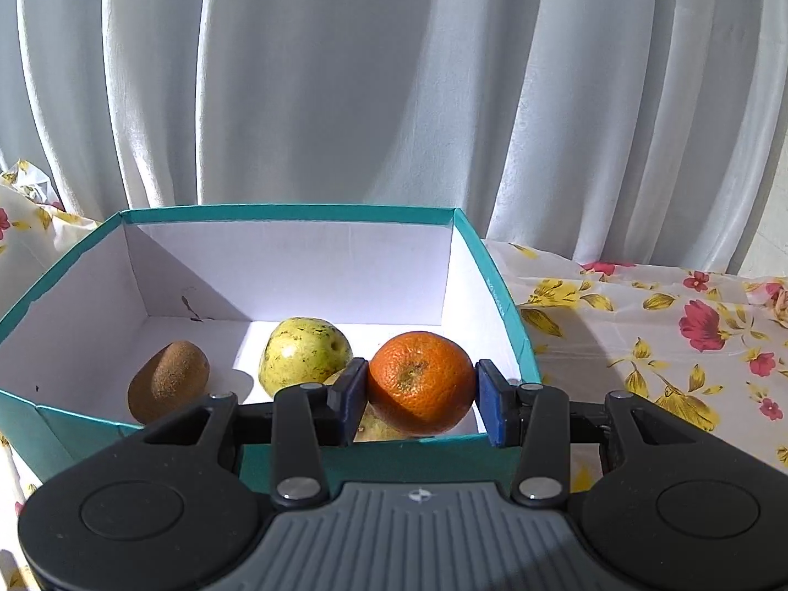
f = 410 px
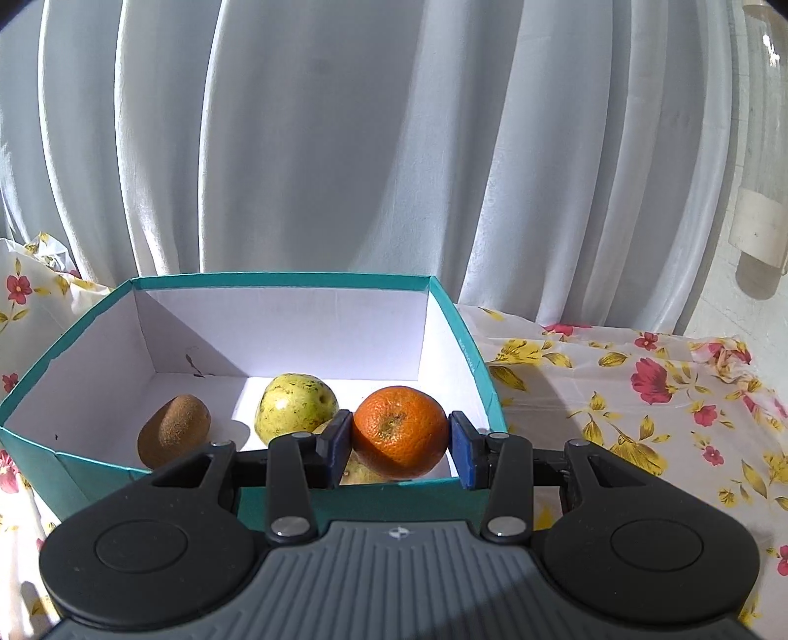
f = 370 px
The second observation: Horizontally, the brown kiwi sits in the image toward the left.
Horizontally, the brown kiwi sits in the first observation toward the left.
